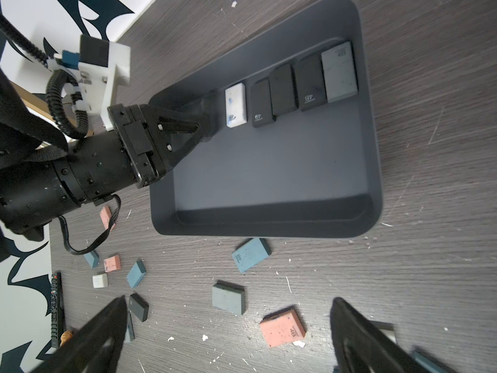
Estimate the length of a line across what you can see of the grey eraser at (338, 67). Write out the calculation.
Real size ~ 4.9 cm
Opposite edges: (335, 46), (343, 98)
Apparent size = sqrt((343 - 335)**2 + (98 - 46)**2) = 53 px
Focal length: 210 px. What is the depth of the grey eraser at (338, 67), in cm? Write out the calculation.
Distance from the camera = focal length * real size / apparent size = 210 * 4.9 / 53 = 19.4 cm
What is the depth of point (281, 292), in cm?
23.7
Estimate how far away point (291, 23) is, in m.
0.193
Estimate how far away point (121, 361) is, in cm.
42.1
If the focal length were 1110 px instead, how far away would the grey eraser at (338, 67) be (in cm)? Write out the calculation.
Distance from the camera = focal length * real size / apparent size = 1110 * 4.9 / 53 = 102.6 cm
